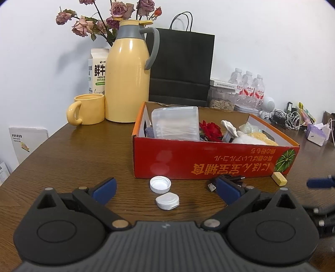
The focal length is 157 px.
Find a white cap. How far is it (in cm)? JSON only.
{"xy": [160, 184], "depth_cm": 21.6}
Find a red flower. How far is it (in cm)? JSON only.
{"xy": [210, 130], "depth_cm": 31.7}
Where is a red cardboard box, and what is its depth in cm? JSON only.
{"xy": [209, 161], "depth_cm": 22.6}
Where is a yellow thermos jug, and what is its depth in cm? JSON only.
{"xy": [127, 79], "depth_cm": 40.0}
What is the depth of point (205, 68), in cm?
52.6
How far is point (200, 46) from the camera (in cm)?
49.4
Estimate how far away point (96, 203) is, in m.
0.07
